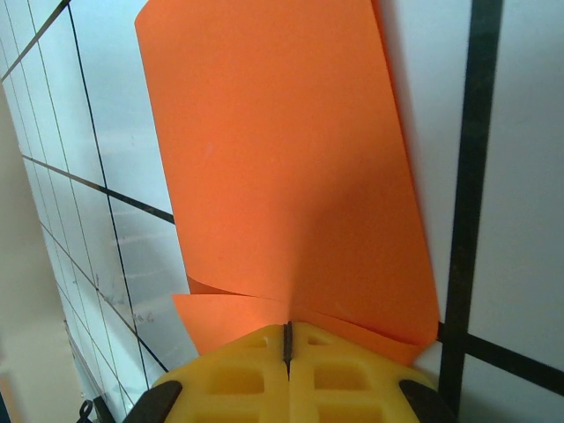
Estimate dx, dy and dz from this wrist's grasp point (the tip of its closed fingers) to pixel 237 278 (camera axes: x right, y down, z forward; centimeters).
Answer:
(-1.6, -1.4, 1.8)

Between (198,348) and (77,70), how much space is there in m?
0.165

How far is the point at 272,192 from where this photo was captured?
0.287 ft

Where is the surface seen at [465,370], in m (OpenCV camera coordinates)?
(0.032, 0.027, 0.061)

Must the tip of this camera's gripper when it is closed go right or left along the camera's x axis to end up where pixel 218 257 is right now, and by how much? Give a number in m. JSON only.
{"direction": "left", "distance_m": 0.023}

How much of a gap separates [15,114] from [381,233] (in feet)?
1.755

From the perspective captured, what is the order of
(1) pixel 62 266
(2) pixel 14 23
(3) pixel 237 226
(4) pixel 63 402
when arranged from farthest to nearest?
1. (4) pixel 63 402
2. (1) pixel 62 266
3. (2) pixel 14 23
4. (3) pixel 237 226

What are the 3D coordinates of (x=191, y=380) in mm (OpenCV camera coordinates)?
(-17, 31, 64)

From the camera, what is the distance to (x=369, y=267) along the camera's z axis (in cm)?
7.1

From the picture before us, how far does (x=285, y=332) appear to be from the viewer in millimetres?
83

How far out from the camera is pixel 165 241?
0.504 feet

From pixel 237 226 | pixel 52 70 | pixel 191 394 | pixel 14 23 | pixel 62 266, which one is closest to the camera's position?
pixel 191 394

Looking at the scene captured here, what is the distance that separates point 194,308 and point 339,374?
86 mm

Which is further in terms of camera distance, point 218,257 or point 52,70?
point 52,70

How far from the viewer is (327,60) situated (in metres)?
0.066

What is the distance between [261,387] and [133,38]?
0.127m

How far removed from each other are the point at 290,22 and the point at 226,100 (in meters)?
0.029

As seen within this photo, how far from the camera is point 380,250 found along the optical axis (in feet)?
0.222

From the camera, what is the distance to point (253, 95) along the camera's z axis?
3.32 inches

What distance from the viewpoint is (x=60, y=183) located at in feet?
1.040

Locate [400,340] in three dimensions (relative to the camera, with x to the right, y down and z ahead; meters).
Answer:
(0.024, 0.025, 0.069)

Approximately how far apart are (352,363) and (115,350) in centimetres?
30.6

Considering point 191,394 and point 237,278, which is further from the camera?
point 237,278

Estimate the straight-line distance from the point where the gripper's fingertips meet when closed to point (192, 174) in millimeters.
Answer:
62

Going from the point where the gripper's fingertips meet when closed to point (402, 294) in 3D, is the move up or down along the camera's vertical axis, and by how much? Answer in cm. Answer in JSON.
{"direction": "up", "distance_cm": 1.9}

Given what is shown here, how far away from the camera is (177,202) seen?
13.1 centimetres
